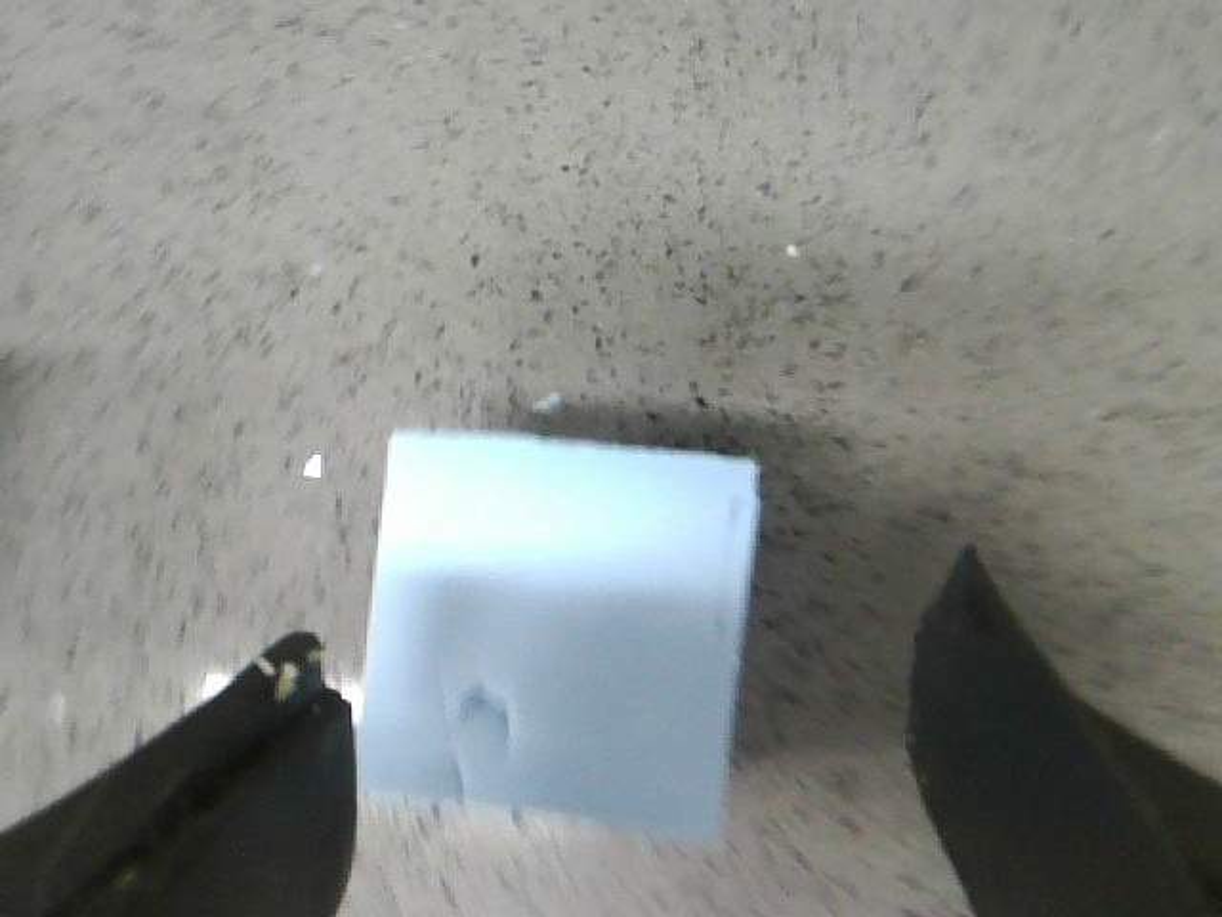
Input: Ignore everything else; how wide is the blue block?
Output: Approximately 5.7 cm.
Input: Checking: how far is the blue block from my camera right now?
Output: Approximately 14.6 cm.
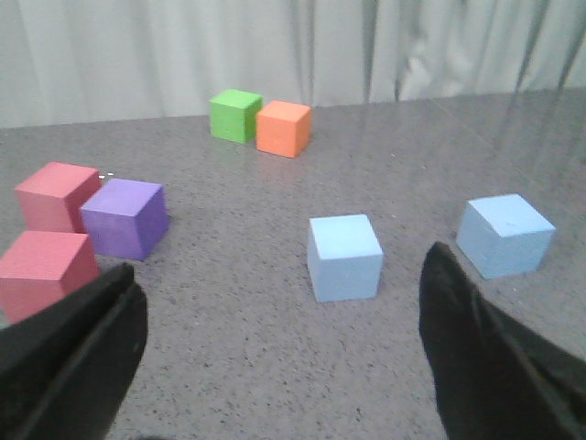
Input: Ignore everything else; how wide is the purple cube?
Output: Approximately 9.1 cm.
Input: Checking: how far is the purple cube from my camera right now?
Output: Approximately 44.2 cm.
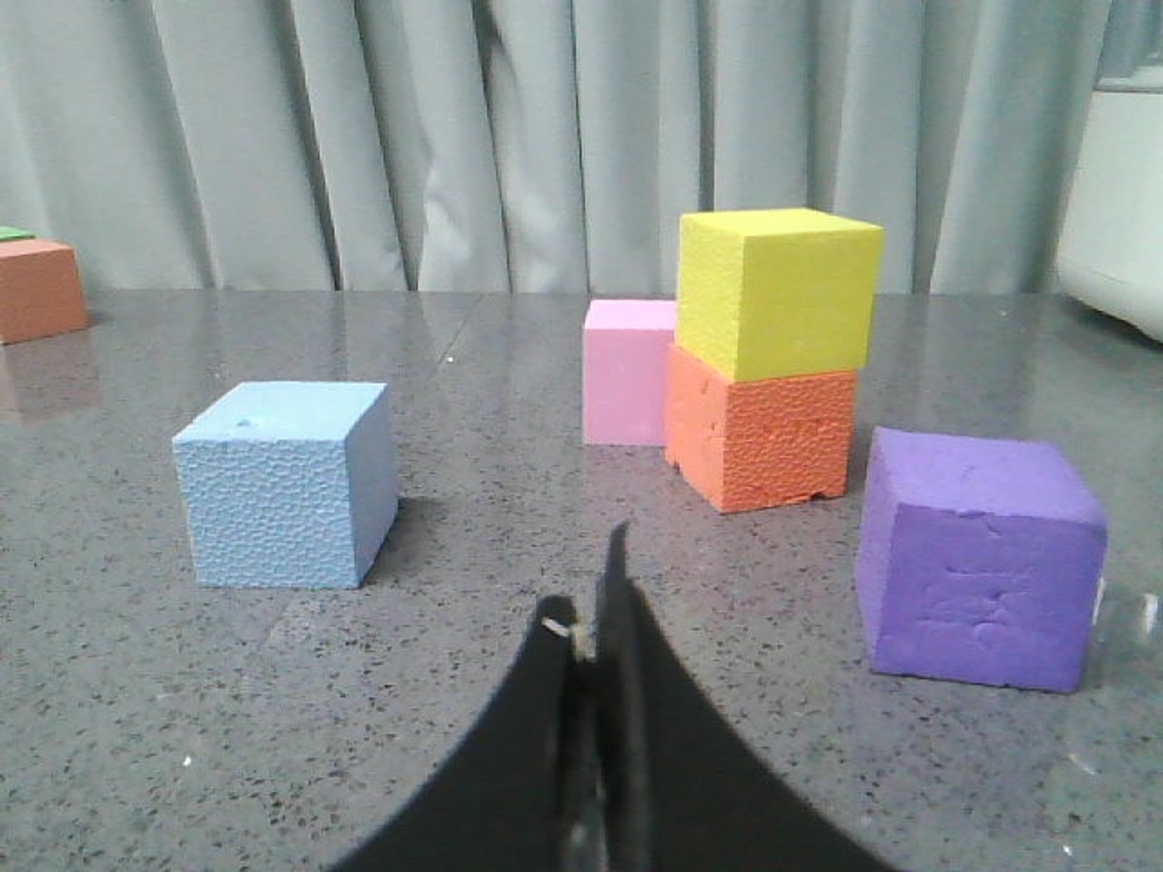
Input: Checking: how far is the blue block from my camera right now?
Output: Approximately 31.3 cm.
